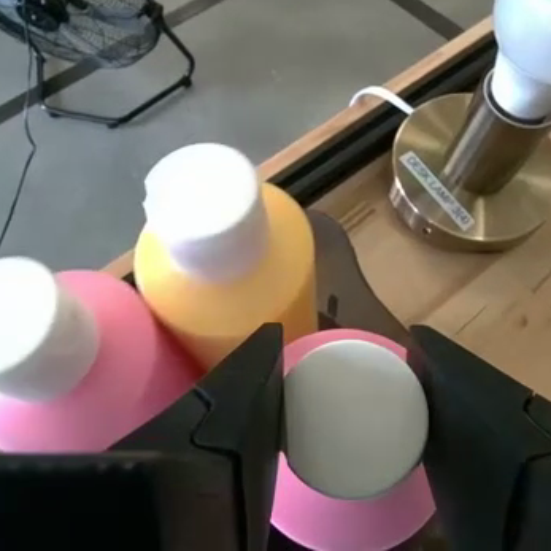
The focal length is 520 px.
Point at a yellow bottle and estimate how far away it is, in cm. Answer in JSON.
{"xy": [224, 250], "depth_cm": 11.5}
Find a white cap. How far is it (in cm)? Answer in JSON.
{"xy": [16, 339], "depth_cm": 10.0}
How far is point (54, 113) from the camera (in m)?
1.510
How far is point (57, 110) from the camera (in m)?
1.506
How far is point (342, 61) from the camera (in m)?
1.542
